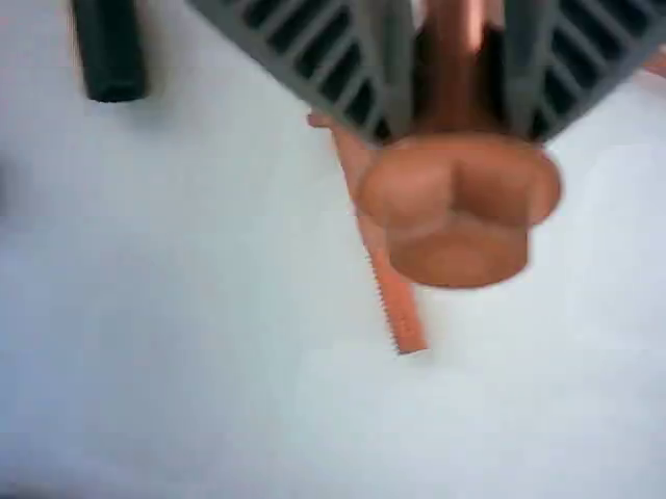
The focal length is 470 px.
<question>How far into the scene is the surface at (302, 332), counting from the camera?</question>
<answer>About 10.4 inches</answer>
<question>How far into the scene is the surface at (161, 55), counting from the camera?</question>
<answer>About 10.0 inches</answer>
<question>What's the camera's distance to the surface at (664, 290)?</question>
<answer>About 10.8 inches</answer>
